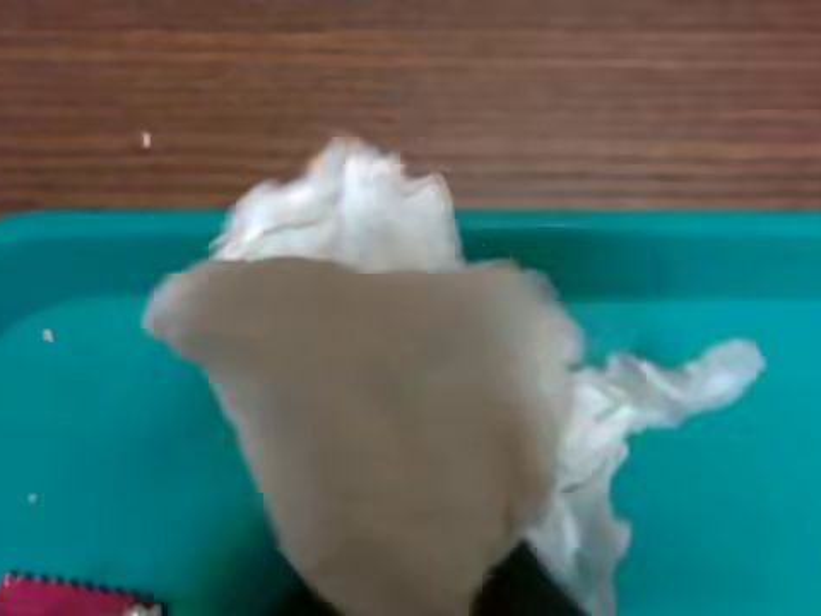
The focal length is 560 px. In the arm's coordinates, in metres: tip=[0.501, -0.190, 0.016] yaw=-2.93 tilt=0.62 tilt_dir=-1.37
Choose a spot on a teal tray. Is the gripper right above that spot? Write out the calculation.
Teal tray: pixel (60, 467)
Going straight down, the gripper lands at: (423, 506)
Error right in the image ≈ -0.073 m
Error up in the image ≈ 0.003 m
Image right, in the arm's axes = (cos(yaw), sin(yaw)) = (cos(-2.93), sin(-2.93)) = (-0.978, -0.210)
Image up, in the arm's axes = (-sin(yaw), cos(yaw)) = (0.210, -0.978)
Move = error right · image right + error up · image up = -0.073 · (-0.978, -0.210) + 0.003 · (0.210, -0.978) = (0.072, 0.012) m
Goal = tip + move = (0.501, -0.190) + (0.072, 0.012) = (0.573, -0.178) m
Length of the move = √(0.072² + 0.012²) = 0.073 m
Lined up (within 0.02 m)? 0.073 ≥ 0.02, so no
